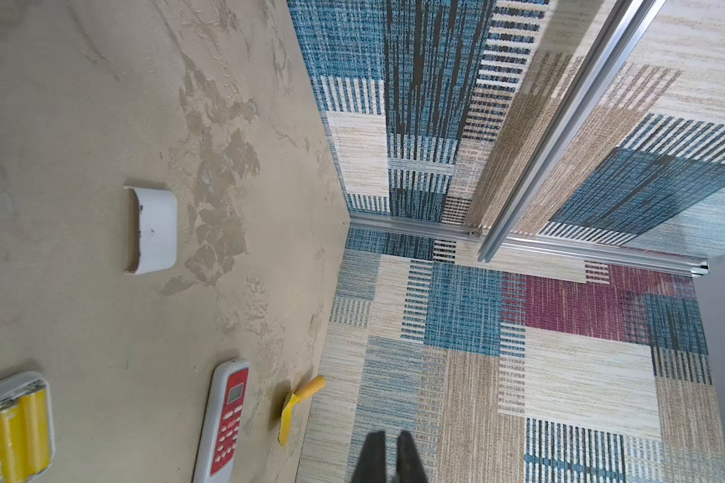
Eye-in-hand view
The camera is 19.0 centimetres above the table.
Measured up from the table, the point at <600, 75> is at 37.4 centimetres.
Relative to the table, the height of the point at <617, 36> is 36.9 centimetres.
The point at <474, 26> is 22.6 centimetres above the table.
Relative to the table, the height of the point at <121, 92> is 0.0 centimetres.
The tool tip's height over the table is 18.9 centimetres.
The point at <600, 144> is 47.7 centimetres above the table.
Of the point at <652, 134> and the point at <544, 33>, the point at <652, 134> is higher.
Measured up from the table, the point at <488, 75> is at 26.1 centimetres.
